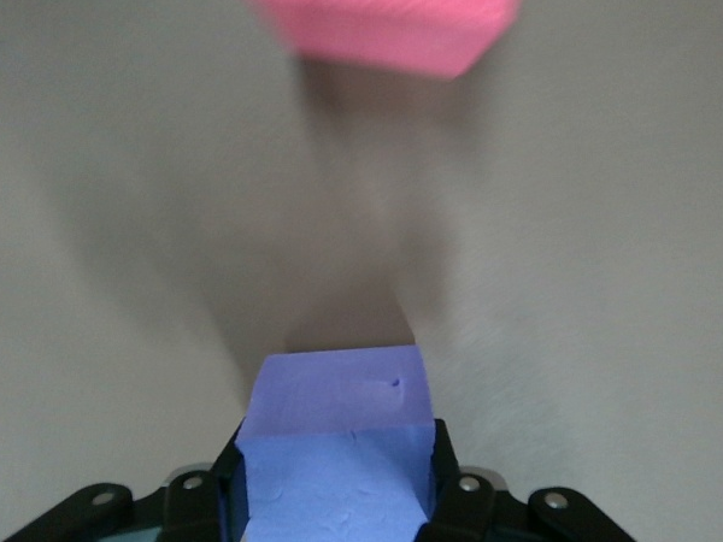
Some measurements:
proximity winner the spot at (315, 130) vs the spot at (574, 492) = the spot at (574, 492)
sensor-to-spot at (156, 100) distance = 0.17 meters
camera depth of the spot at (115, 166) = 0.18 meters
est. distance the spot at (156, 100) to the spot at (315, 130) = 0.06 meters
proximity winner the spot at (617, 35) vs the spot at (198, 500) = the spot at (198, 500)
